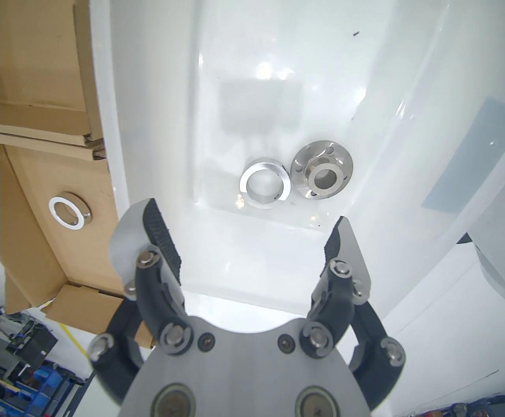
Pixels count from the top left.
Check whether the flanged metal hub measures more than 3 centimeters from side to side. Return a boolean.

True

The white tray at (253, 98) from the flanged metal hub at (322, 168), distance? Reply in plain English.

Looks like 8.3 centimeters.

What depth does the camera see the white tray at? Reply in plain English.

The depth is 15.6 centimeters.

